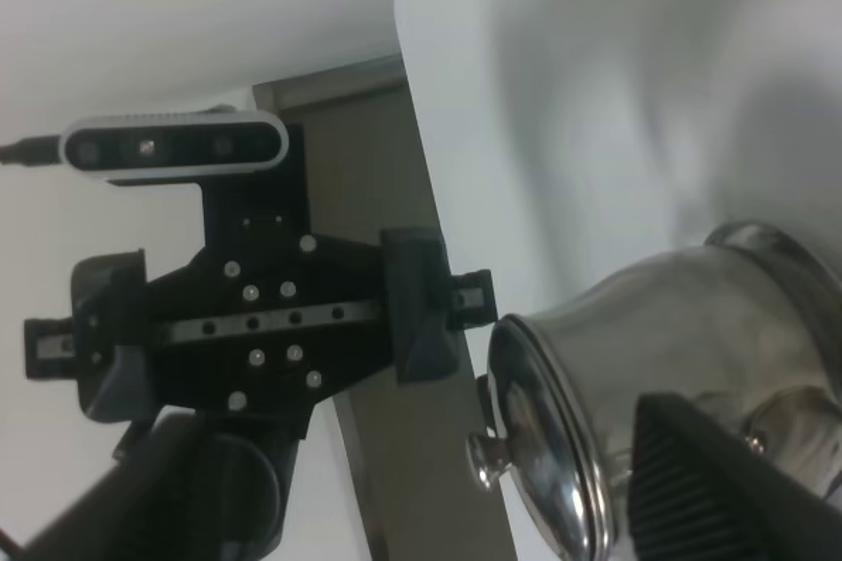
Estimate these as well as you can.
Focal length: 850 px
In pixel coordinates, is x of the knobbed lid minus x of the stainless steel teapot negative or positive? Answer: negative
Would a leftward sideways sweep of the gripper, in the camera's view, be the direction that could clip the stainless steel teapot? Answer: no
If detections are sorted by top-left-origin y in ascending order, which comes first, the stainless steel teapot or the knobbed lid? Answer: the stainless steel teapot
